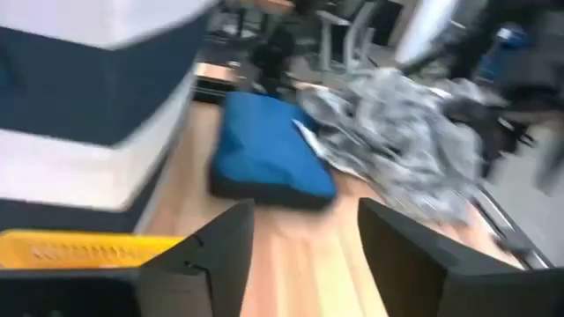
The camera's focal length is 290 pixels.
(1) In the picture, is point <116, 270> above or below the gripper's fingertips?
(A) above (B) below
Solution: B
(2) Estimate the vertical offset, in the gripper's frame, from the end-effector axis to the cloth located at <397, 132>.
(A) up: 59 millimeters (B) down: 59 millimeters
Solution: B
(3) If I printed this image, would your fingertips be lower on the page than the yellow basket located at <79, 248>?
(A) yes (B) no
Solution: B
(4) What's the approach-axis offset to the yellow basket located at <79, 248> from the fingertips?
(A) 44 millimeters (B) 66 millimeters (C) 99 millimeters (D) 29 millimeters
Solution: C
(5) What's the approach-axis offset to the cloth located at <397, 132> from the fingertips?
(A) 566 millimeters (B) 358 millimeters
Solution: B
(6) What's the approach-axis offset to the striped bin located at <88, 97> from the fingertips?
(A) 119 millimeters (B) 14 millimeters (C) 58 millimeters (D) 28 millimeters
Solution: C
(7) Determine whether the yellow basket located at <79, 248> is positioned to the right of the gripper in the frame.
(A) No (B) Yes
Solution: A
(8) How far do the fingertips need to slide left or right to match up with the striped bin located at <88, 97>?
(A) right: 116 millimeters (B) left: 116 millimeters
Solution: B
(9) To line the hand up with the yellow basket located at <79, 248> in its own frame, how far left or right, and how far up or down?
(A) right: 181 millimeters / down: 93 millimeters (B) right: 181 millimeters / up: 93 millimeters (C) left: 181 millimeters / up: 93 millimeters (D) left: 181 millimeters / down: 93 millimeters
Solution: D
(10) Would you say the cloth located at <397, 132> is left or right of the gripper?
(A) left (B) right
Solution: B
